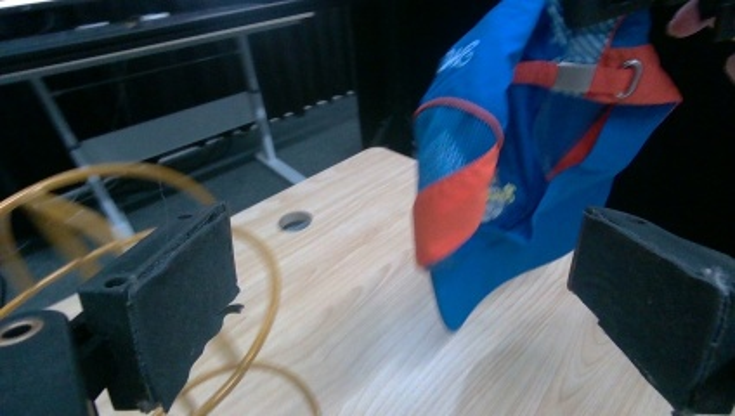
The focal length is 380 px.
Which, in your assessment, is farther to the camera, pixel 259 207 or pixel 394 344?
pixel 259 207

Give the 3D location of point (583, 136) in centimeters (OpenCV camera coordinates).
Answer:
(14.1, -4.8, 24.5)

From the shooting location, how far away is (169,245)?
7.2cm

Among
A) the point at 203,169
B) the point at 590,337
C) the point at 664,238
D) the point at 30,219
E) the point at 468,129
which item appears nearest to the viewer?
the point at 664,238

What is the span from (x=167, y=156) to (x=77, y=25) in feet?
2.953

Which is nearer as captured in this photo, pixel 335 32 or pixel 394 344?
pixel 394 344

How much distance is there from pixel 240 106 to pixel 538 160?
176.4 cm

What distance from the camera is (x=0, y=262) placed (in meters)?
1.480

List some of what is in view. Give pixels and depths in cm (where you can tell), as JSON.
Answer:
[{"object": "cap", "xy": [522, 174], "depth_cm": 26.5}, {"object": "wire stand", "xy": [274, 283]}]

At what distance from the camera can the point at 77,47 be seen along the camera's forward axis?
34.37 inches

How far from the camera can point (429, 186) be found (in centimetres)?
19.0

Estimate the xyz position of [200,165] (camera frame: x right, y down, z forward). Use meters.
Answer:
(-0.907, -0.233, 2.032)

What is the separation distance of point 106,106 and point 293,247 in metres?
1.608

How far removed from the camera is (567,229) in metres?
0.276

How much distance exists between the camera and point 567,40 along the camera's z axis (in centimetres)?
21.3

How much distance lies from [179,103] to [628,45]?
6.676 ft

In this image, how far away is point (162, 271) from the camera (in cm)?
6.7

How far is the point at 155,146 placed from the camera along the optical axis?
63.61 inches
